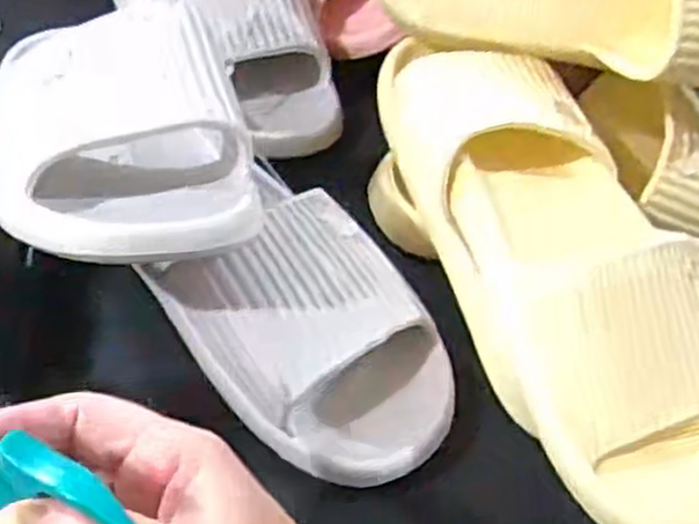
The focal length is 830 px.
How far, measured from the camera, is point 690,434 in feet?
1.121

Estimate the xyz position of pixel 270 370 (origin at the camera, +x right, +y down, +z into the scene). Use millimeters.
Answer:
(-35, 48, 351)

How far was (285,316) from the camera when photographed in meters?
0.361

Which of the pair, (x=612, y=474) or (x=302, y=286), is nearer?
(x=612, y=474)

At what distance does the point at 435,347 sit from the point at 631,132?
0.218 meters

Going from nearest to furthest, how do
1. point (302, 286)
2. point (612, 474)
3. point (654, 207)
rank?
point (612, 474)
point (302, 286)
point (654, 207)

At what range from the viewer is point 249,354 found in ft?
1.167

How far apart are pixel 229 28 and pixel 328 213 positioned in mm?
173

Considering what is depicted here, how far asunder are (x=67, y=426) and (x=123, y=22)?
214 millimetres

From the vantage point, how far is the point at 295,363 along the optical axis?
0.353 m

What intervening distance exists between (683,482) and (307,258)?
183 millimetres

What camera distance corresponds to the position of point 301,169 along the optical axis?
0.690 m

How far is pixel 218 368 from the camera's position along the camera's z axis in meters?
0.380

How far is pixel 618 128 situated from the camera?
1.782 ft

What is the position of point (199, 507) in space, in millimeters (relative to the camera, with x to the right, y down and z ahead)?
(-43, 71, 227)

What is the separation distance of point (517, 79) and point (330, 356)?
0.183 meters

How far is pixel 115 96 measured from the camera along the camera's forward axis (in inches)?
14.22

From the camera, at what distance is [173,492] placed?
0.231 m

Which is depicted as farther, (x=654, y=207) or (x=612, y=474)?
(x=654, y=207)

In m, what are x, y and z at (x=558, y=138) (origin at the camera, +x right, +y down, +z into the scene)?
(0.098, -0.055, 0.423)

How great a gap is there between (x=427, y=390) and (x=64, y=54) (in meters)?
0.222

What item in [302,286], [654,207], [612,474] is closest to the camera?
[612,474]
